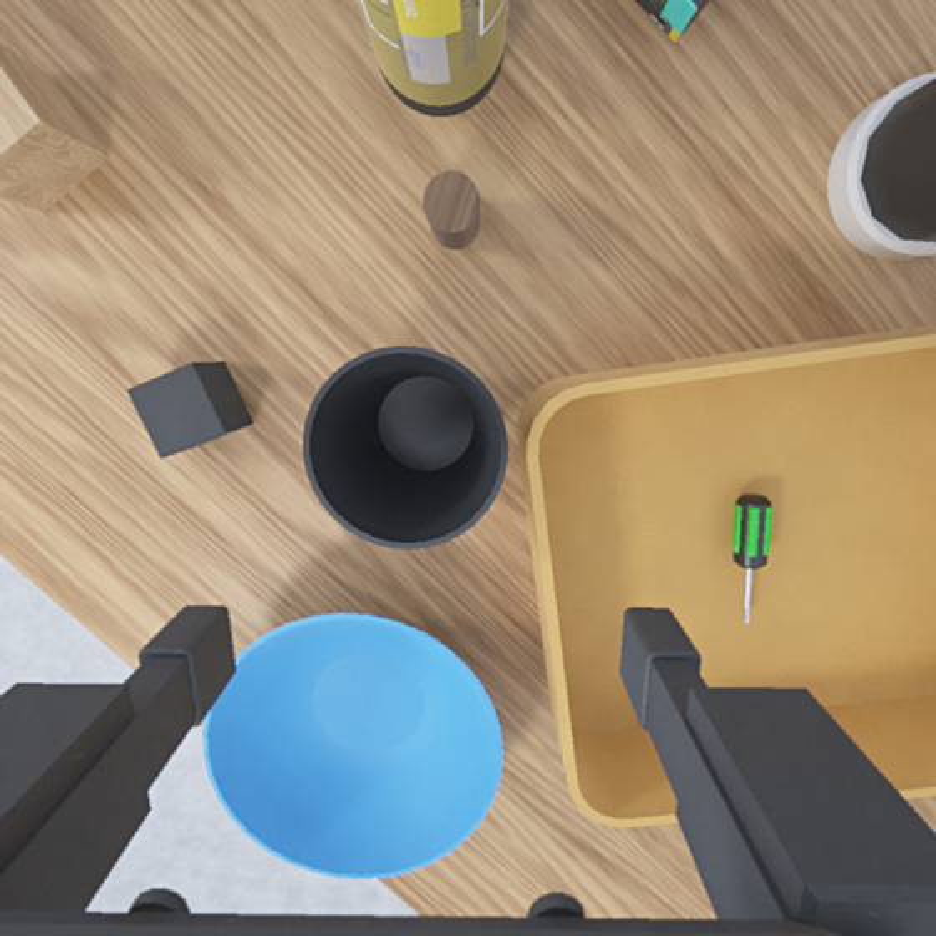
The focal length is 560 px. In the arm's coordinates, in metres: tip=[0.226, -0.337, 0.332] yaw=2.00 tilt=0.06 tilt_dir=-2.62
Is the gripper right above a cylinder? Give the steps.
Cylinder: pixel (452, 209)
Going straight down, the gripper lands at: (461, 450)
Offset right in the image ~ -0.003 m
Offset up in the image ~ 0.129 m
Image right, in the arm's axes = (cos(yaw), sin(yaw)) = (cos(2.00), sin(2.00)) = (-0.416, 0.909)
Image up, in the arm's axes = (-sin(yaw), cos(yaw)) = (-0.909, -0.416)
Move = offset right * image right + offset up * image up = -0.003 * (-0.416, 0.909) + 0.129 * (-0.909, -0.416) = (-0.116, -0.056) m
Target = tip + move = (0.226, -0.337) + (-0.116, -0.056) = (0.110, -0.393) m
Distance to move = sqrt((-0.116)**2 + (-0.056)**2) = 0.129 m
Lined up (within 0.02 m)? 0.129 >= 0.02, so no
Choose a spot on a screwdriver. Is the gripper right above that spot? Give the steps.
Screwdriver: pixel (751, 537)
Going straight down, the gripper lands at: (461, 450)
Offset right in the image ~ 0.173 m
Offset up in the image ~ -0.048 m
Image right, in the arm's axes = (cos(yaw), sin(yaw)) = (cos(2.00), sin(2.00)) = (-0.416, 0.909)
Image up, in the arm's axes = (-sin(yaw), cos(yaw)) = (-0.909, -0.416)
Move = offset right * image right + offset up * image up = 0.173 * (-0.416, 0.909) + (-0.048) * (-0.909, -0.416) = (-0.028, 0.177) m
Target = tip + move = (0.226, -0.337) + (-0.028, 0.177) = (0.198, -0.160) m
Distance to move = sqrt((-0.028)**2 + 0.177**2) = 0.179 m
Lined up (within 0.02 m)? 0.179 >= 0.02, so no
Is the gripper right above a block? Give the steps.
Block: pixel (189, 406)
Going straight down, the gripper lands at: (461, 450)
Offset right in the image ~ -0.147 m
Offset up in the image ~ 0.030 m
Image right, in the arm's axes = (cos(yaw), sin(yaw)) = (cos(2.00), sin(2.00)) = (-0.416, 0.909)
Image up, in the arm's axes = (-sin(yaw), cos(yaw)) = (-0.909, -0.416)
Move = offset right * image right + offset up * image up = -0.147 * (-0.416, 0.909) + 0.030 * (-0.909, -0.416) = (0.034, -0.146) m
Target = tip + move = (0.226, -0.337) + (0.034, -0.146) = (0.260, -0.483) m
Distance to move = sqrt(0.034**2 + (-0.146)**2) = 0.150 m
Lined up (within 0.02 m)? 0.150 >= 0.02, so no
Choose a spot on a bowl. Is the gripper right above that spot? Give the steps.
Bowl: pixel (353, 746)
Going straight down, the gripper lands at: (461, 450)
Offset right in the image ~ -0.075 m
Offset up in the image ~ -0.208 m
Image right, in the arm's axes = (cos(yaw), sin(yaw)) = (cos(2.00), sin(2.00)) = (-0.416, 0.909)
Image up, in the arm's axes = (-sin(yaw), cos(yaw)) = (-0.909, -0.416)
Move = offset right * image right + offset up * image up = -0.075 * (-0.416, 0.909) + (-0.208) * (-0.909, -0.416) = (0.220, 0.018) m
Target = tip + move = (0.226, -0.337) + (0.220, 0.018) = (0.446, -0.319) m
Distance to move = sqrt(0.220**2 + 0.018**2) = 0.221 m
Lined up (within 0.02 m)? 0.221 >= 0.02, so no
